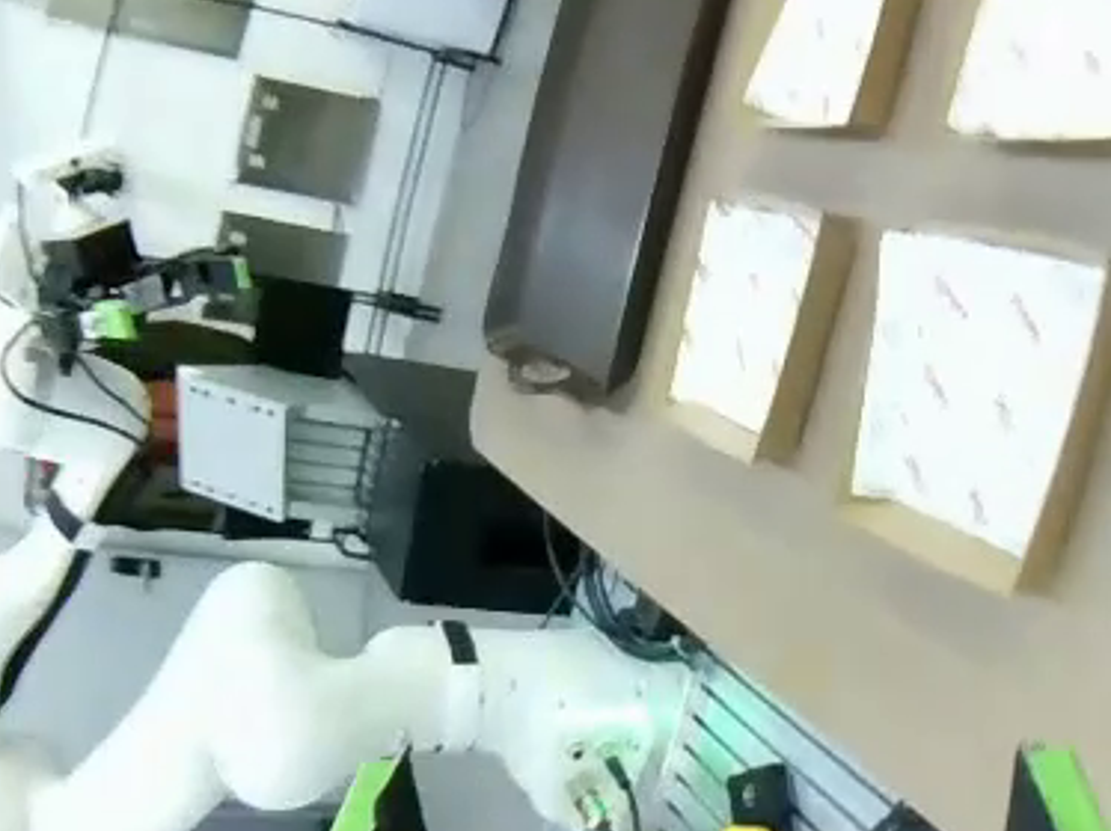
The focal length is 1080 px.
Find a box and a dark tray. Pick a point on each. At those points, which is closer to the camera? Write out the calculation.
Box: at (770, 259), depth ≈ 62.2 cm
Dark tray: at (646, 1), depth ≈ 83.0 cm
Compare the depths: 62.2 < 83.0
Closer: box
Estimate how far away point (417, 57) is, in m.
3.885
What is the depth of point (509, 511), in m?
1.705
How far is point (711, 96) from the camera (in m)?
0.727
